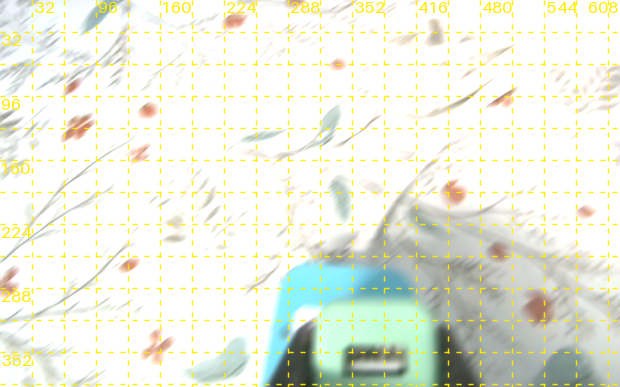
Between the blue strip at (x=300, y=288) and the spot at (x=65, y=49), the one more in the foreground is the blue strip at (x=300, y=288).
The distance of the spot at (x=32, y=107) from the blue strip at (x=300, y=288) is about eight inches.
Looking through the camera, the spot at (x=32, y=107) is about ten inches away.
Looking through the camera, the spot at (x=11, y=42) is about eleven inches away.
